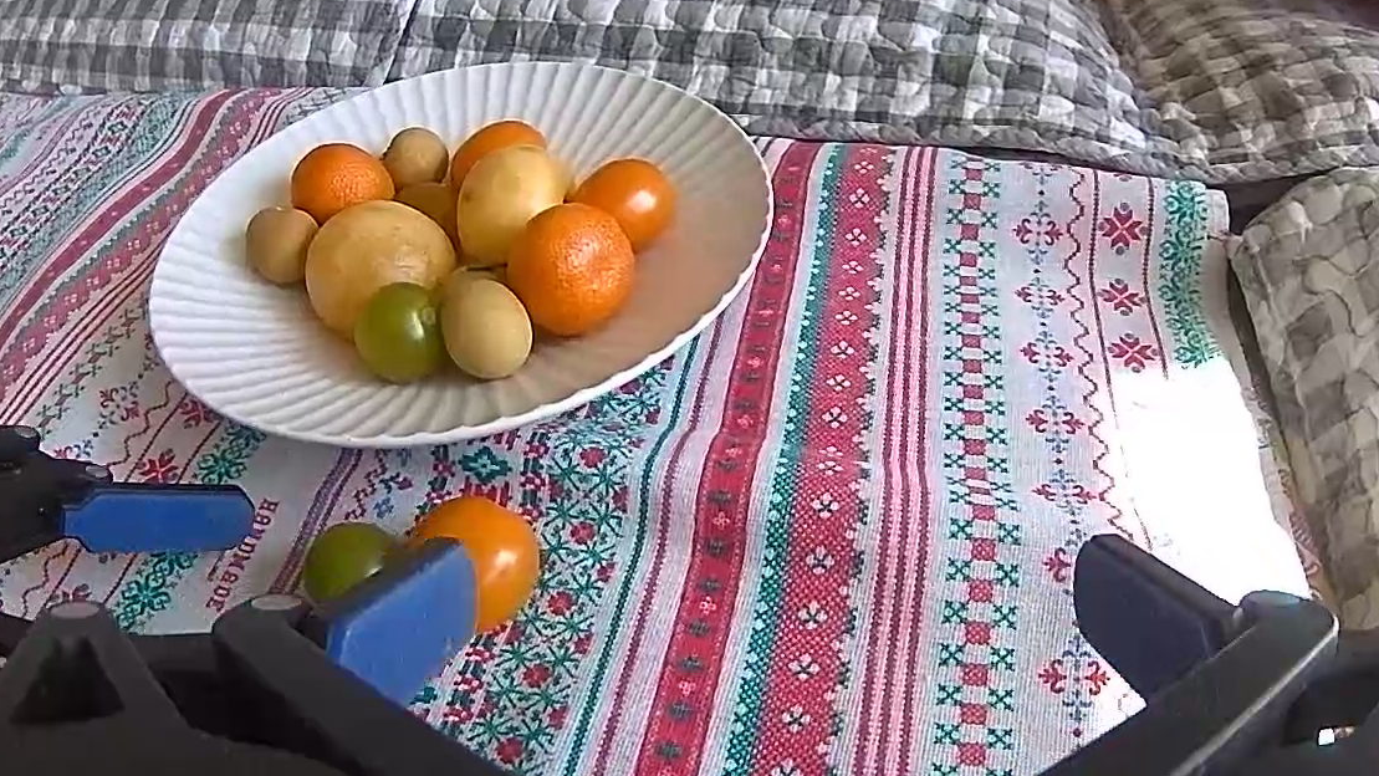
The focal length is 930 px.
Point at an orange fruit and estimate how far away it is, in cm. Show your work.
Location: (571, 266)
Opposite edges: (537, 215), (606, 319)
Size in the image = √((606 - 537)² + (319 - 215)²) = 125 px
Physical size ≈ 3.6 cm
Distance = focal length · physical size / size in the image = 930 · 3.6 / 125 = 26.8 cm
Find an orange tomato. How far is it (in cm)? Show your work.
Location: (502, 547)
Opposite edges: (446, 501), (524, 605)
Size in the image = √((524 - 446)² + (605 - 501)²) = 130 px
Physical size ≈ 3.2 cm
Distance = focal length · physical size / size in the image = 930 · 3.2 / 130 = 22.9 cm
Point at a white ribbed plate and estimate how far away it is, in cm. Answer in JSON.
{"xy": [239, 340], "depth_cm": 25.5}
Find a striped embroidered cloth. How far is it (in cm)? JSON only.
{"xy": [806, 547], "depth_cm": 23.1}
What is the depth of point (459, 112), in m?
0.355
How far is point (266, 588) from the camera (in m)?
0.221
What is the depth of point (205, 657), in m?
0.077
